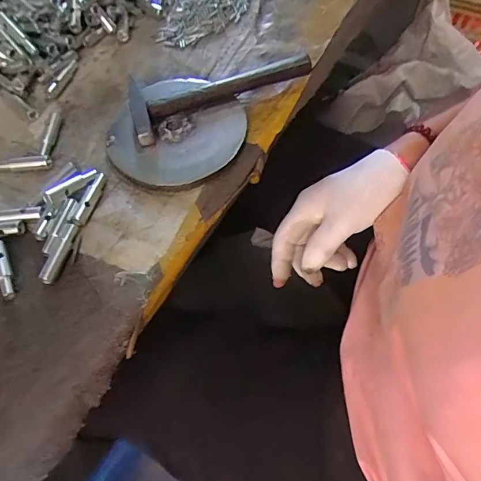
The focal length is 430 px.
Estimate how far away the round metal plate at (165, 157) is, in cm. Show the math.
Edges: (108, 132), (247, 132)
Real size ≈ 12.5 cm
Size in pixels = 247 - 108 = 139 px
Distance = focal length · real size / size in pixels = 430 · 12.5 / 139 = 38.7 cm
